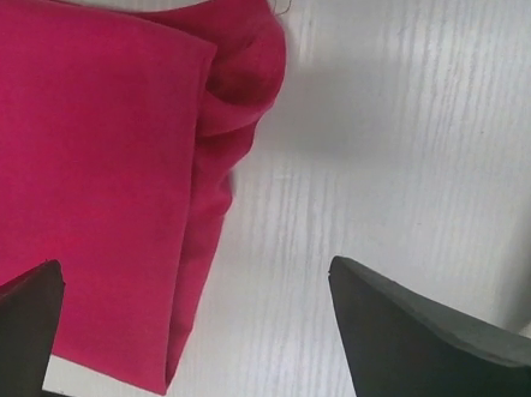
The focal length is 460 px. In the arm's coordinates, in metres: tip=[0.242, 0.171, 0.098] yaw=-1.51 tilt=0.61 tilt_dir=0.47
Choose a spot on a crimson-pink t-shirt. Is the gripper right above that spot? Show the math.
Crimson-pink t-shirt: pixel (7, 127)
Spot straight below the gripper: (247, 184)
Gap right in the picture ≈ -0.112 m
Gap up in the picture ≈ 0.031 m
Picture right, in the arm's axes = (cos(yaw), sin(yaw)) = (cos(-1.51), sin(-1.51)) = (0.061, -0.998)
Picture up, in the arm's axes = (-sin(yaw), cos(yaw)) = (0.998, 0.061)
Move = gap right * picture right + gap up * picture up = -0.112 * (0.061, -0.998) + 0.031 * (0.998, 0.061) = (0.024, 0.114) m
Target = tip + move = (0.242, 0.171) + (0.024, 0.114) = (0.266, 0.285) m
Length of the move = sqrt(0.024^2 + 0.114^2) = 0.116 m
Lined up (within 0.02 m)? 0.116 >= 0.02, so no
